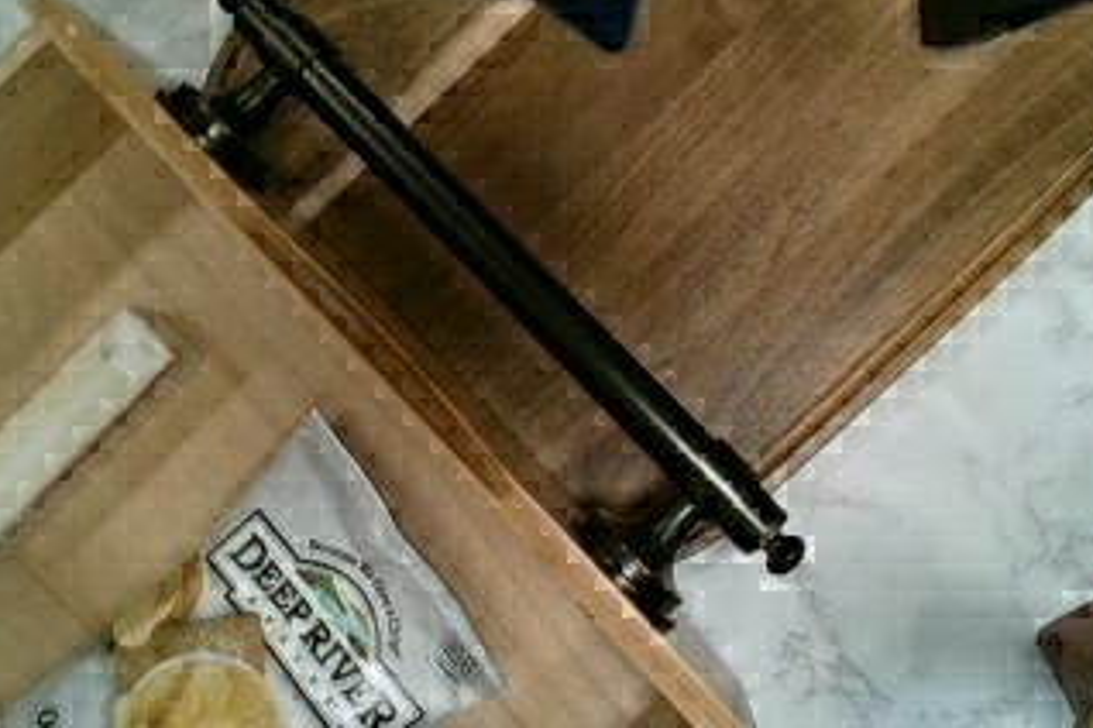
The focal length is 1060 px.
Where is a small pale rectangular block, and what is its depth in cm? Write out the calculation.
Pixel: (46, 434)
Opposite edges: (24, 406), (78, 459)
Size in pixels = sqrt((78 - 24)^2 + (459 - 406)^2) = 76 px
Physical size ≈ 2.9 cm
Depth = focal length * physical size / size in pixels = 1060 * 2.9 / 76 = 40.4 cm
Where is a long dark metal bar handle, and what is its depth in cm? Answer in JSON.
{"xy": [503, 273], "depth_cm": 38.4}
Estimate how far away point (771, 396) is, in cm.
44.2
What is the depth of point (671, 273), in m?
0.450
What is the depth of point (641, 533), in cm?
36.5
